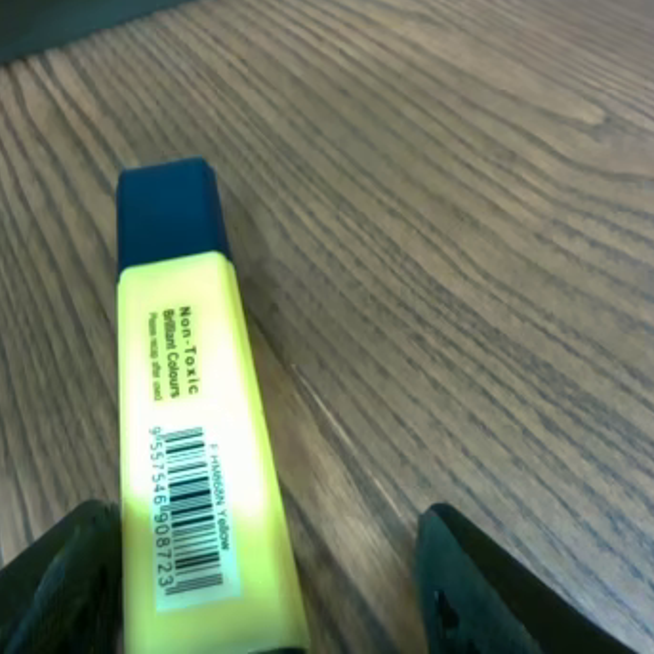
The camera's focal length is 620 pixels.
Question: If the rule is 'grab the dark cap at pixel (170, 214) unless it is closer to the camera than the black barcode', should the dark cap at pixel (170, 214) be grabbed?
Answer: Yes.

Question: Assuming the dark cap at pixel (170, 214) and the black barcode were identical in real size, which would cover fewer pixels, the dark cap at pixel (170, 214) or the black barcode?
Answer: The dark cap.

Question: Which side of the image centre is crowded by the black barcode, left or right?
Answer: Left.

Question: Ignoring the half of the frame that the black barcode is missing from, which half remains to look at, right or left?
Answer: Left.

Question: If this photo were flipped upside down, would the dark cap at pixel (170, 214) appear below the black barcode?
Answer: Yes.

